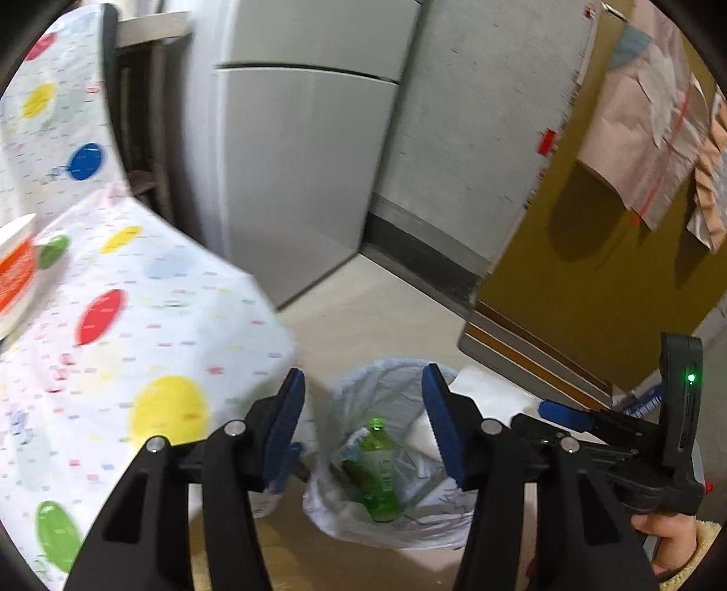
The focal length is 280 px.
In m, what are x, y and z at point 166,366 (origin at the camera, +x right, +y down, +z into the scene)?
(-0.104, 0.032, 0.120)

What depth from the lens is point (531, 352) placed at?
0.836 metres

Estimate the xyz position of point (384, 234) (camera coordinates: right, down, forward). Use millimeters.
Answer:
(77, -254, 973)

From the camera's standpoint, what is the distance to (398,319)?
32.68 inches

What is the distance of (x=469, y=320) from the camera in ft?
2.884

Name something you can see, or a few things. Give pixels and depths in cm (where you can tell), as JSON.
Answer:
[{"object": "orange-and-white bowl", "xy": [14, 273]}, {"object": "balloon-print cloth", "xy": [136, 355], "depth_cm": 11.9}, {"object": "green plastic bottle", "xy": [380, 473], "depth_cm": 43.1}, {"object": "white plastic bag", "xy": [364, 523], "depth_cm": 24.1}]

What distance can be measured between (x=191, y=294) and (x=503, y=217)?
2.629 ft

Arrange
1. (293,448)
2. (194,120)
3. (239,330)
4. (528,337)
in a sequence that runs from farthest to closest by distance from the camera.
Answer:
1. (528,337)
2. (194,120)
3. (293,448)
4. (239,330)

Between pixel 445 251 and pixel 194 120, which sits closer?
pixel 194 120

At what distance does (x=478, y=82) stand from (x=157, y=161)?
0.777 m

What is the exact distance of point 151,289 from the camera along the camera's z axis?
0.493 feet

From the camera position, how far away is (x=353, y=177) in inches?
27.07

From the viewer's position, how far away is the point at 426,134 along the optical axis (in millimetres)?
693

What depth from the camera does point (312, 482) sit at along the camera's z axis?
0.278 m

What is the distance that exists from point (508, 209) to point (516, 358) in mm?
471

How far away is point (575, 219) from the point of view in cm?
52.3

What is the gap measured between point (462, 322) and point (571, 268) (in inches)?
15.60

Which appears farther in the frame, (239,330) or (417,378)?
(417,378)
